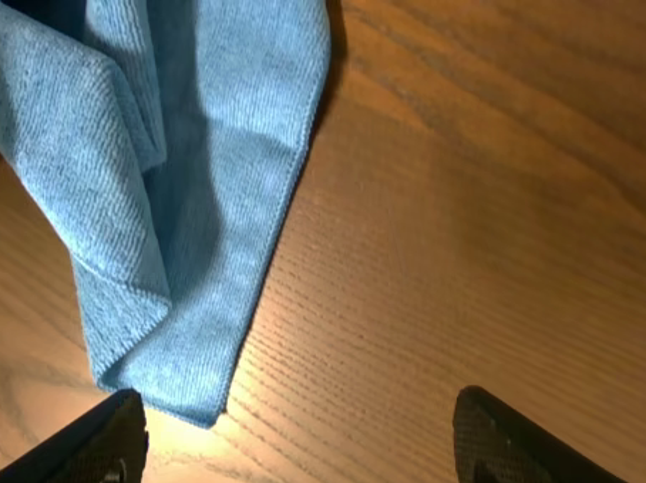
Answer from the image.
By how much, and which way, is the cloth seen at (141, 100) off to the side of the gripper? Roughly 6.6 cm left for the cloth seen at (141, 100).
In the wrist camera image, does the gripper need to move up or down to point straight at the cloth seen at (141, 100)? Camera frame says up.
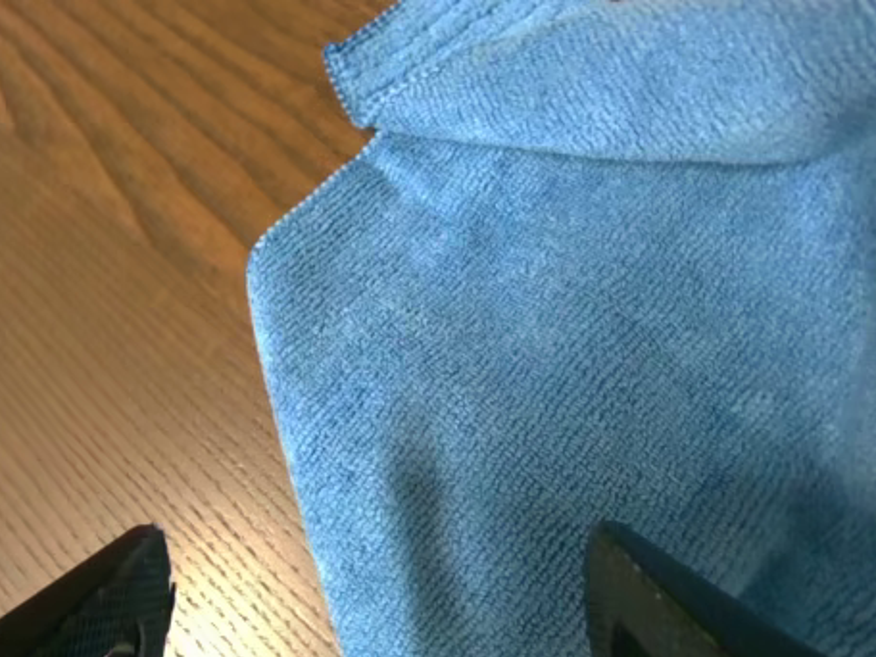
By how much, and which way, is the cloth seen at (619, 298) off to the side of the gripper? Roughly 6.2 cm right for the cloth seen at (619, 298).
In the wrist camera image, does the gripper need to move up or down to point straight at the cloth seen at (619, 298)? Camera frame says up.
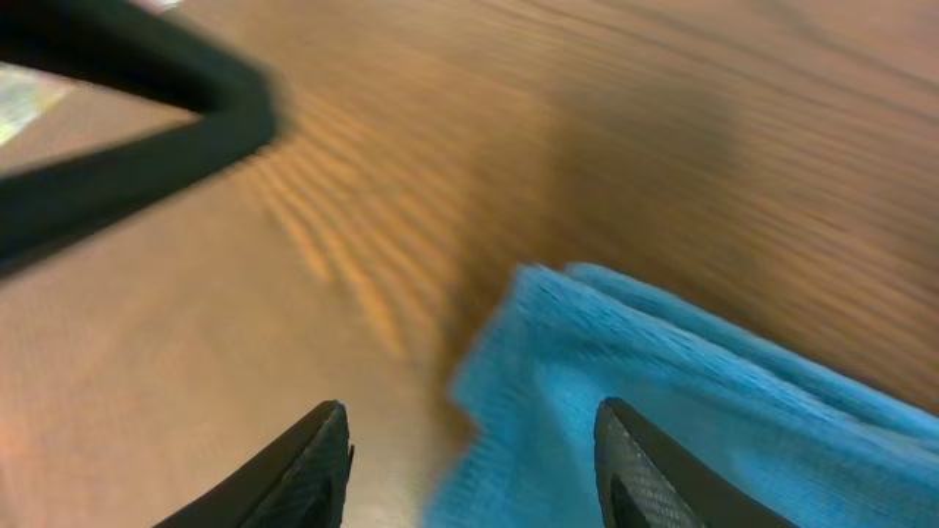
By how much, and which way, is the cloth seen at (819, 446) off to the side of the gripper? Roughly 10.1 cm right for the cloth seen at (819, 446).
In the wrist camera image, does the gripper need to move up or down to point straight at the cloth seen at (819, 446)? Camera frame says down.
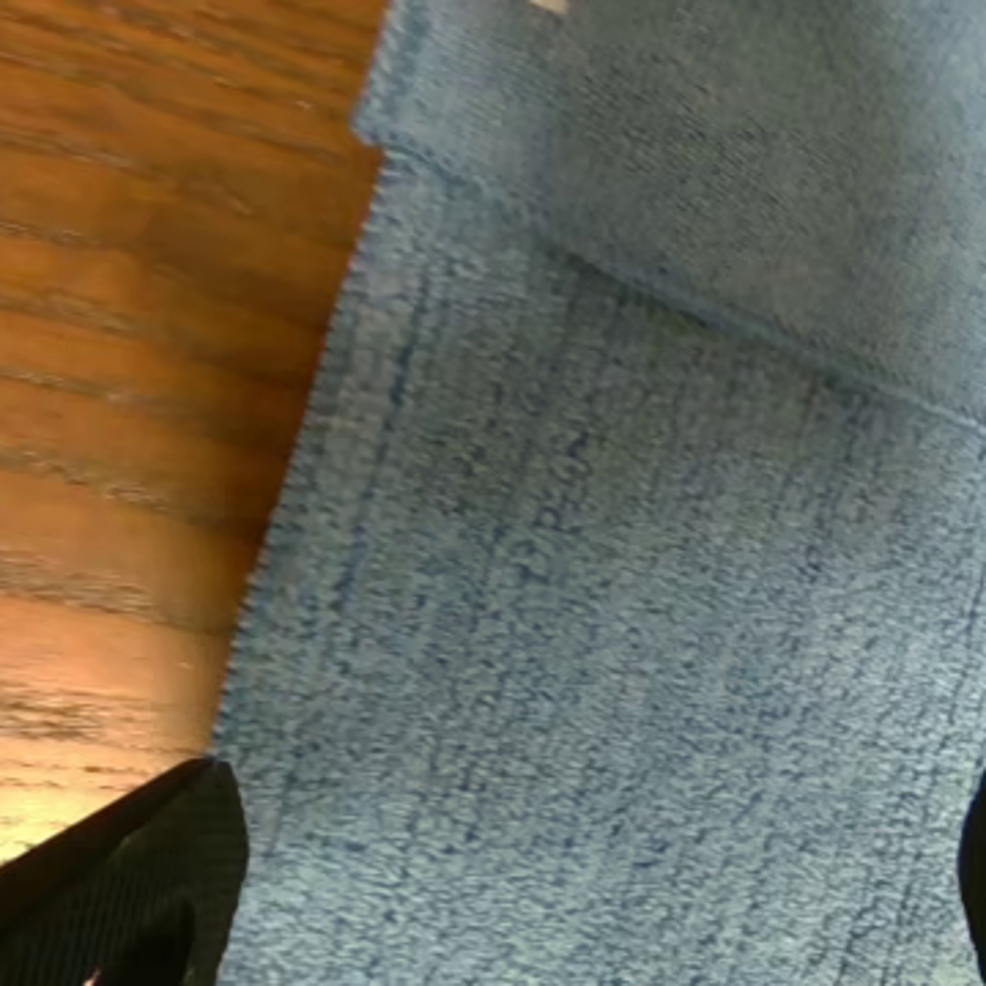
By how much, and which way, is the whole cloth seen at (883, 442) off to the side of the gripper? Roughly 5.3 cm right for the whole cloth seen at (883, 442).
